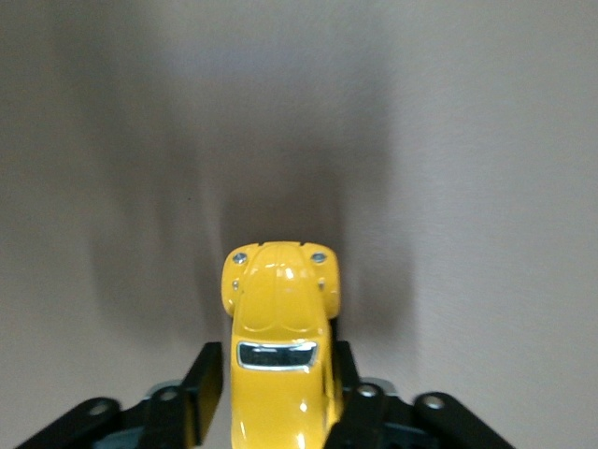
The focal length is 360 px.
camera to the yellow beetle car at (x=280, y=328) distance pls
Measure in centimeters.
Its depth is about 13.4 centimeters.
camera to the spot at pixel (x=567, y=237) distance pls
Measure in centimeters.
Its depth is about 14.5 centimeters.
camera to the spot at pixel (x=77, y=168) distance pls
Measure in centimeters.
Its depth is about 15.3 centimeters.
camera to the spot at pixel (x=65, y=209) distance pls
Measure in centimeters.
Its depth is about 15.6 centimeters.
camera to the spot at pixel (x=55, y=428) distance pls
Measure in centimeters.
Its depth is about 9.8 centimeters.
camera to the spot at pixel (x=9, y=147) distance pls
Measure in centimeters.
Its depth is about 15.3 centimeters.
